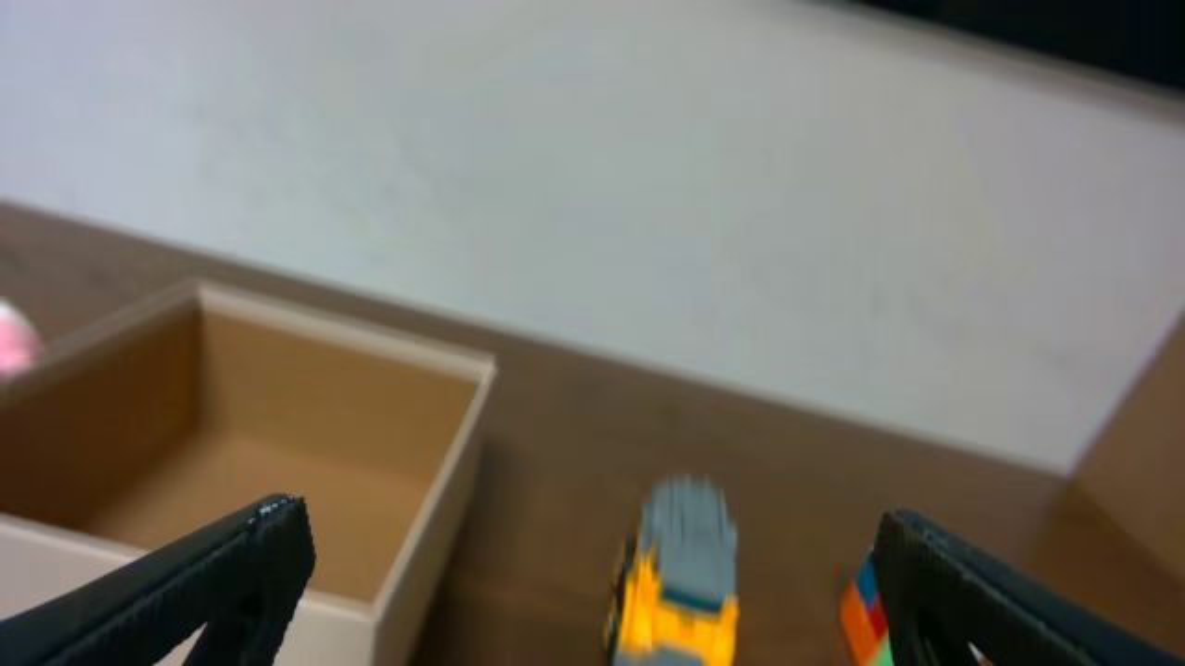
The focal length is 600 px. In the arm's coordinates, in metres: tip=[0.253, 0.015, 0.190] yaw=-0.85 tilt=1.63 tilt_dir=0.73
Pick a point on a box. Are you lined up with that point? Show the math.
Box: pixel (228, 396)
Spot straight below the gripper: below the image
Offset right in the image ≈ -0.204 m
Offset up in the image ≈ 0.256 m
Image right, in the arm's axes = (cos(yaw), sin(yaw)) = (cos(-0.85), sin(-0.85)) = (0.660, -0.751)
Image up, in the arm's axes = (-sin(yaw), cos(yaw)) = (0.751, 0.660)
Move = offset right * image right + offset up * image up = -0.204 * (0.660, -0.751) + 0.256 * (0.751, 0.660) = (0.058, 0.322) m
Goal = tip + move = (0.253, 0.015) + (0.058, 0.322) = (0.311, 0.337) m
Distance to move = sqrt(0.058^2 + 0.322^2) = 0.327 m
Lined up (within 0.02 m)? 0.327 >= 0.02, so no
